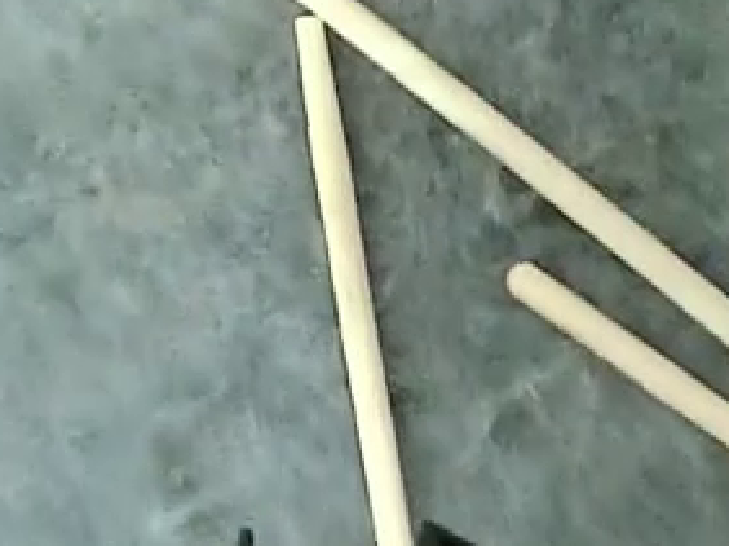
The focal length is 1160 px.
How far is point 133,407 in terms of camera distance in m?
0.188

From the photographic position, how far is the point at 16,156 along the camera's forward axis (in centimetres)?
19.0

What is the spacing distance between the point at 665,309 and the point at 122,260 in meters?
0.087

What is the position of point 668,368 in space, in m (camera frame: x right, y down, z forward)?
(0.047, 0.015, 0.181)

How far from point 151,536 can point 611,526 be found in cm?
7.4

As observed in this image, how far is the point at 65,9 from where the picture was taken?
0.191m

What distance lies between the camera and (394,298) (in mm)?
186

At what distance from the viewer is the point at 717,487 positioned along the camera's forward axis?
0.601 ft

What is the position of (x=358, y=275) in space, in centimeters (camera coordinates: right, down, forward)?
(-0.1, 0.0, 18.5)

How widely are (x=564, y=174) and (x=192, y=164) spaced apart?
59mm

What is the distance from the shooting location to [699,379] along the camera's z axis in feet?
0.604

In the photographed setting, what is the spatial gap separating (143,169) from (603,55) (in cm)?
7.5

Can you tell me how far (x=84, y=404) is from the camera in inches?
7.41

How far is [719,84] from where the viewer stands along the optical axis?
185 millimetres

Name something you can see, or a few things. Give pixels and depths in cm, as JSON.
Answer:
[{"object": "chopstick", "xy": [350, 273], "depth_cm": 18.5}]
